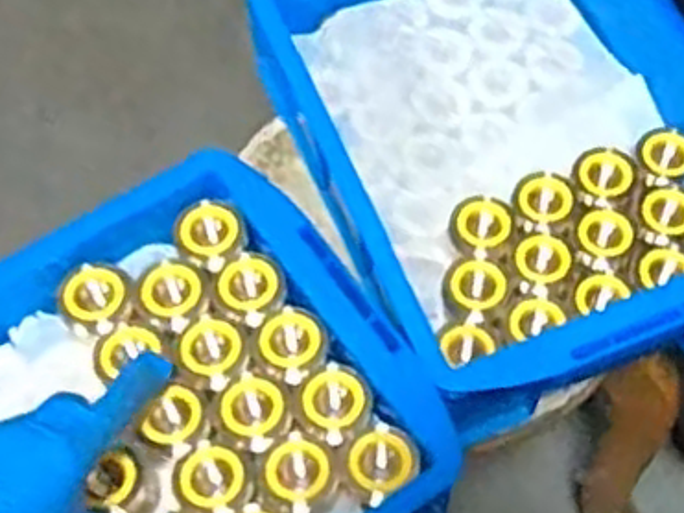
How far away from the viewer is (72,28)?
136.2cm

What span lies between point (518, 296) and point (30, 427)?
0.285 m

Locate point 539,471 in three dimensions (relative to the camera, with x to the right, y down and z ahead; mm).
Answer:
(200, 217, 1105)

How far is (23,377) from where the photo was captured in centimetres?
61.5

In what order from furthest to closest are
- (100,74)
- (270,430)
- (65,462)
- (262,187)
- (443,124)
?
(100,74) > (443,124) > (262,187) > (270,430) > (65,462)

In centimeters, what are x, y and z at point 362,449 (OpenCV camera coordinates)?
(1.1, 9.9, 56.5)

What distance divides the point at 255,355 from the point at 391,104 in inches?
8.88

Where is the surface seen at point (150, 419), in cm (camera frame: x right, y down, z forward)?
(-10.0, 8.5, 58.2)

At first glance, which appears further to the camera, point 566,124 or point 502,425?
point 566,124

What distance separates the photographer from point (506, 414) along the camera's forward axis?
66.8 centimetres

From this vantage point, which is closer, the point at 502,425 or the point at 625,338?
the point at 625,338

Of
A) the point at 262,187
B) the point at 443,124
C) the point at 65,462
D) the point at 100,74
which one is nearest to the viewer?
the point at 65,462

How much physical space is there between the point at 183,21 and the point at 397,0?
0.691m

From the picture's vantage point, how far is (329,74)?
2.491 feet

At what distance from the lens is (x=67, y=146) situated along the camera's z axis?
4.411 feet

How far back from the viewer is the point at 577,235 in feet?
2.160

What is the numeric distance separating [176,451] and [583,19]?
421 mm

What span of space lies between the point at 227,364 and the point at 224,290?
0.144ft

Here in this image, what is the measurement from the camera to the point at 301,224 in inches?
24.62

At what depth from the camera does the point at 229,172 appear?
0.636 meters

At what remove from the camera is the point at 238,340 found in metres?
0.598

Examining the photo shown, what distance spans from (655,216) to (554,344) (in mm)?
136

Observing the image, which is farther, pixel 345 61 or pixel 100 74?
pixel 100 74
